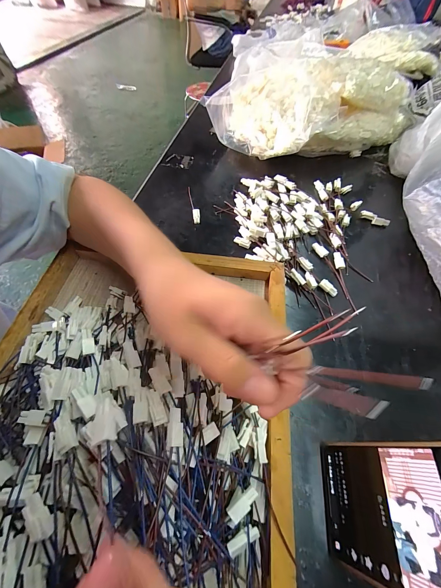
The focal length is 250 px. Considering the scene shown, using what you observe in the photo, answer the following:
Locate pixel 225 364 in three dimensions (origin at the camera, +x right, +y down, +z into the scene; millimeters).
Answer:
(3, 41, 142)

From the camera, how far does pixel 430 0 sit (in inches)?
45.02

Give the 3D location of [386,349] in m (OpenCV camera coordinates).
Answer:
(0.202, 0.067, 0.300)

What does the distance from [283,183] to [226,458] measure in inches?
18.12

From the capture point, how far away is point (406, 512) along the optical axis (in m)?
0.15

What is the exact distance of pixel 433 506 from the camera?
13.8 centimetres

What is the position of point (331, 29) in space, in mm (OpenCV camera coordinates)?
(466, -1113, 1039)

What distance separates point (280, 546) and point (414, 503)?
0.10 m

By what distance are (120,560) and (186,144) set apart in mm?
652

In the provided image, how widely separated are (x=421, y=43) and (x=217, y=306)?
1.03 meters

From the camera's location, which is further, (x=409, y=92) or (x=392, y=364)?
(x=409, y=92)

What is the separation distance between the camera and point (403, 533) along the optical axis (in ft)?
0.49

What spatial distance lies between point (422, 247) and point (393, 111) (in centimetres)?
34.1

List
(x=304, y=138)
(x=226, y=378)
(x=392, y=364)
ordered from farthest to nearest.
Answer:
(x=304, y=138) > (x=392, y=364) > (x=226, y=378)

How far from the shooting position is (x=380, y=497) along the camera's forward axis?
0.554 feet

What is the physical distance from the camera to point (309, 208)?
1.398ft

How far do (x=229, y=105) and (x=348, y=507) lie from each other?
0.71 metres

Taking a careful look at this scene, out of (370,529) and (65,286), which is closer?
(370,529)

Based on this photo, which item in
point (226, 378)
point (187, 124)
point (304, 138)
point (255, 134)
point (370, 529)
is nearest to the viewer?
point (226, 378)

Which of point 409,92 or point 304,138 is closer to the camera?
point 304,138

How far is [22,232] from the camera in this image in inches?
10.51

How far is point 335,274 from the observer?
1.185 feet

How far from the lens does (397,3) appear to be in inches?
42.36
